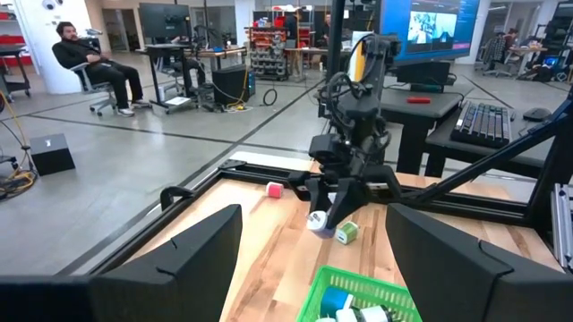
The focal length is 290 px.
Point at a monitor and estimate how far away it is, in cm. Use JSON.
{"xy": [164, 18], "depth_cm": 383.6}
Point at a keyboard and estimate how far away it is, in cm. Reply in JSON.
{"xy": [482, 129], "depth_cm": 86.4}
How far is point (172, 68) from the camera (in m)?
4.461
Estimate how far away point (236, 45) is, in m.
5.190
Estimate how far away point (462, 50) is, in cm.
122.9
